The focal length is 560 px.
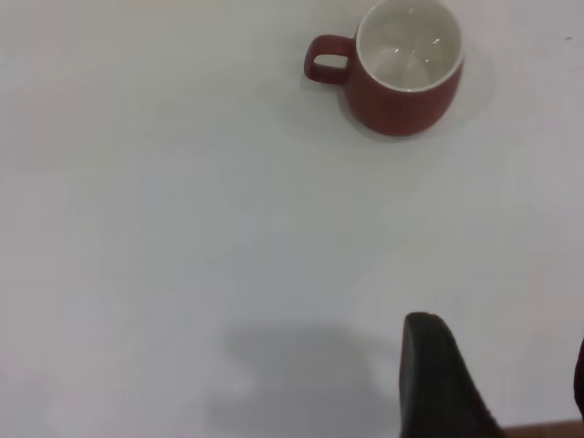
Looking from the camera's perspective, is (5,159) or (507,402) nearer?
(507,402)

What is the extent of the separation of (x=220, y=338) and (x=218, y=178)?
0.444 ft

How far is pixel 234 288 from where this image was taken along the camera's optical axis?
46.0 centimetres

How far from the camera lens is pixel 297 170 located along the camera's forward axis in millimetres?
478

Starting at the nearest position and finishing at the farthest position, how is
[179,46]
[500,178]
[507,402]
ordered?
1. [507,402]
2. [500,178]
3. [179,46]

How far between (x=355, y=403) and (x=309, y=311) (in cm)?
7.9

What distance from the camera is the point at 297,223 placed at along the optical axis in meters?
0.469

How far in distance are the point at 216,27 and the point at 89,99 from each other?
0.130 metres

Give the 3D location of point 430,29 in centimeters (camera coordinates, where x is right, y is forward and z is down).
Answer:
(10.2, 43.6, -15.2)

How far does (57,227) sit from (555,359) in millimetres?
418

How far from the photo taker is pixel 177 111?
0.493 meters

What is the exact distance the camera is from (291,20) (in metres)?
0.508

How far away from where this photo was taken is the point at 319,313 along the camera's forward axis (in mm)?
454

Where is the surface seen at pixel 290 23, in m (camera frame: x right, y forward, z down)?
(-0.007, 0.507, -0.183)

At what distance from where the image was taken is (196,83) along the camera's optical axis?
49.8 cm

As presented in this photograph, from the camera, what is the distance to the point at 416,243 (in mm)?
462

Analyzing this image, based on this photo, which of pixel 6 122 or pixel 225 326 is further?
pixel 6 122

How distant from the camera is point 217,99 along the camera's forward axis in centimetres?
49.4

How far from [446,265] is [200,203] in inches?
8.33

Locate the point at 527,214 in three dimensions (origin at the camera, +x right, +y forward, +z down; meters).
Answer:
(0.189, 0.464, -0.009)

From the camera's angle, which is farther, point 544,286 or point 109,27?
point 109,27

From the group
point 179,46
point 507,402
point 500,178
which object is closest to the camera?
point 507,402

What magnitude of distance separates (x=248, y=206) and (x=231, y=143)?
5.9cm
